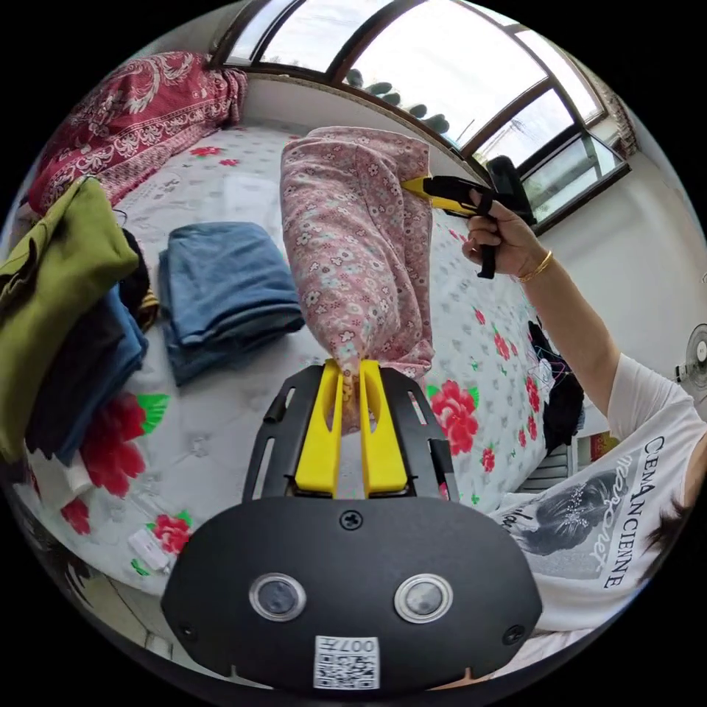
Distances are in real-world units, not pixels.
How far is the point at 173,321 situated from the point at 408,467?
0.327 m

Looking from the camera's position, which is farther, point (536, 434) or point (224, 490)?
point (536, 434)

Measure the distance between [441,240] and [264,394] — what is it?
99.8 cm

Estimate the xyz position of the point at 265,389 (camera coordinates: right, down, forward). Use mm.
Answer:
(-141, 46, 302)

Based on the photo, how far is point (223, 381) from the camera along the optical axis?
0.276m

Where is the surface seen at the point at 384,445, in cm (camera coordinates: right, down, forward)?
(1.1, 3.2, 7.4)

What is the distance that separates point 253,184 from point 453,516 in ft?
2.554

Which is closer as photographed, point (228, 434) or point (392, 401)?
point (392, 401)

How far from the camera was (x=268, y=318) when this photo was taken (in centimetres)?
26.7

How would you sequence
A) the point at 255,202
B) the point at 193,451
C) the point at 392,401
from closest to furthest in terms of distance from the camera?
the point at 392,401 < the point at 193,451 < the point at 255,202

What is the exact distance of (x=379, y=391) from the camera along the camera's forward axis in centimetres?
9.7

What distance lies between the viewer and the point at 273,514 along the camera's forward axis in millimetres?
45

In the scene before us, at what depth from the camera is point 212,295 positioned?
0.255 meters

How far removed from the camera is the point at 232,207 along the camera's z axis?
1.260ft

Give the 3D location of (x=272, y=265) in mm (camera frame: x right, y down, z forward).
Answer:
(-136, -152, 299)

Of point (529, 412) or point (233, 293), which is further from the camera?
point (529, 412)

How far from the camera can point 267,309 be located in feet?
0.861

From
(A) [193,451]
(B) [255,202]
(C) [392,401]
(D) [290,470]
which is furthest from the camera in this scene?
(B) [255,202]

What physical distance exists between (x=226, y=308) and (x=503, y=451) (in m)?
0.785

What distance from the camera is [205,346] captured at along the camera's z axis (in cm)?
24.1

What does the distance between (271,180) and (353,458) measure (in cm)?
80.7

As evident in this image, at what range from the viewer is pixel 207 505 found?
7.95 inches

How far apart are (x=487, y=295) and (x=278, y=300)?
39.24 inches
